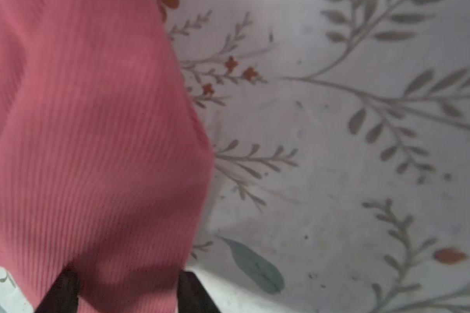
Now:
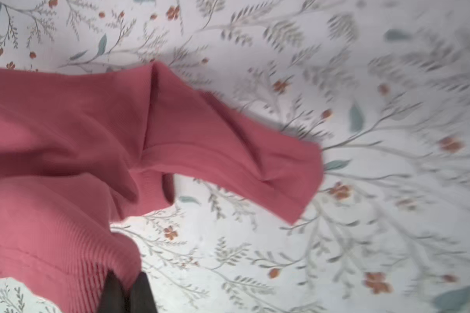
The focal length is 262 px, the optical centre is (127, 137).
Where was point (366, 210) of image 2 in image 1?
out of view
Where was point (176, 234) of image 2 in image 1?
[172, 2]
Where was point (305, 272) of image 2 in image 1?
out of view
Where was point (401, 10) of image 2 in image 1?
out of view
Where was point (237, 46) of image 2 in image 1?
out of view
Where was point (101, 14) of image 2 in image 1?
out of view
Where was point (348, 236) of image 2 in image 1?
out of view
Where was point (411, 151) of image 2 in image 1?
out of view
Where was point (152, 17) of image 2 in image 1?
out of view
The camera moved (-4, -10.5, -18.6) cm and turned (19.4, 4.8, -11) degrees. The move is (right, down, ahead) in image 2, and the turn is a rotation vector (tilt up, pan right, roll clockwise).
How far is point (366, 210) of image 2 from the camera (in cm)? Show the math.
In image 1: out of view, so can't triangulate
Depth by eye ≈ 23.4 cm
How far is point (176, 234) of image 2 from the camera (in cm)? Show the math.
In image 1: (172, 2)
Lens distortion: small, but non-square pixels can throw off triangulation
Depth by eye ≈ 28.1 cm
